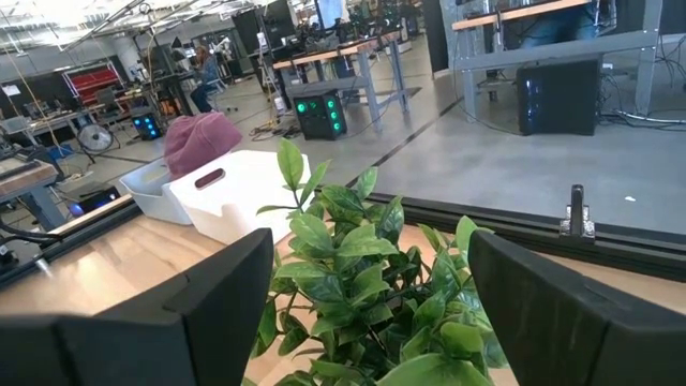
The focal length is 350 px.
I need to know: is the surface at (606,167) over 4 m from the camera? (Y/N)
N.
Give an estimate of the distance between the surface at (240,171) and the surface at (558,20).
About 2.80 m.
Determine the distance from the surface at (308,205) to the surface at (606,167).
About 2.26 m.
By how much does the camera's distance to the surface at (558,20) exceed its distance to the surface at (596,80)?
About 0.33 m.
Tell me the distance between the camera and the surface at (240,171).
About 0.59 m.
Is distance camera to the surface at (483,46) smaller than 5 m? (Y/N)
Y.
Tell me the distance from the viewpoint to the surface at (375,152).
About 2.90 m.
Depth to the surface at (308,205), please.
About 0.20 m.
